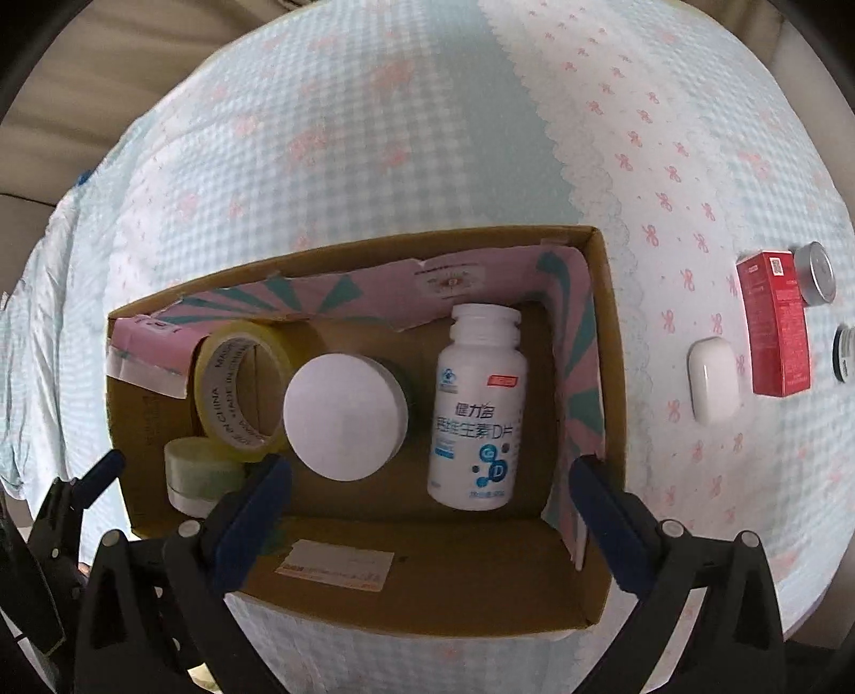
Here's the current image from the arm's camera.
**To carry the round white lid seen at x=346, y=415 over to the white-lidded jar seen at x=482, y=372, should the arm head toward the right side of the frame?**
yes

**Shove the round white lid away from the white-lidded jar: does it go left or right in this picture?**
left

